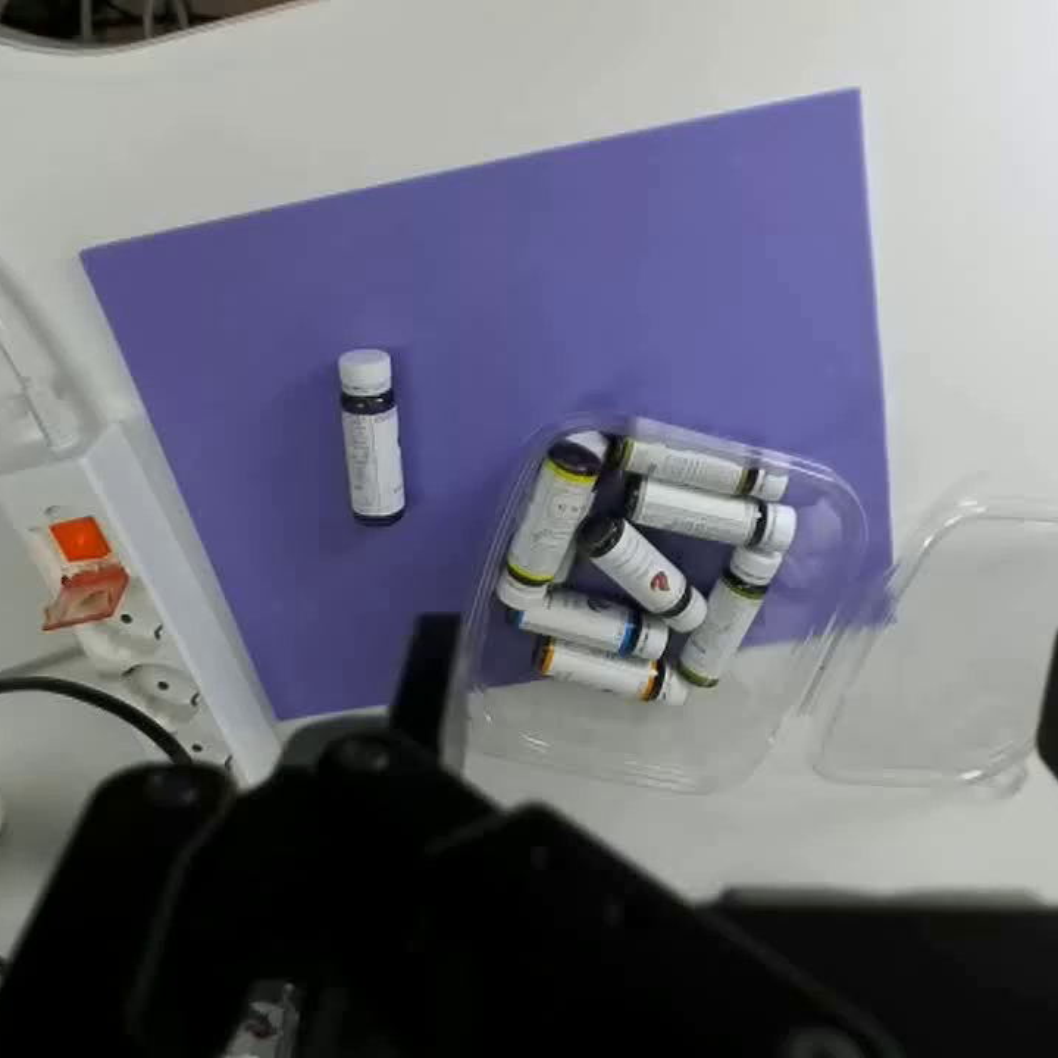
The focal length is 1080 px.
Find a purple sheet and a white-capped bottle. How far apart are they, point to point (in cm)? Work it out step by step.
Purple sheet: at (629, 274), depth ≈ 45.6 cm
White-capped bottle: at (675, 509), depth ≈ 48.3 cm
Offset across the image ≈ 10.1 cm
Depth offset = 48.3 - 45.6 = 2.7 cm
Straight-line distance = sqrt(offset across the image^2 + depth offset^2) = sqrt(10.1^2 + 2.7^2) = 10.5 cm
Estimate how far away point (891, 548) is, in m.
0.524
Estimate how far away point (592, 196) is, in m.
0.440
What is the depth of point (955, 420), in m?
0.493
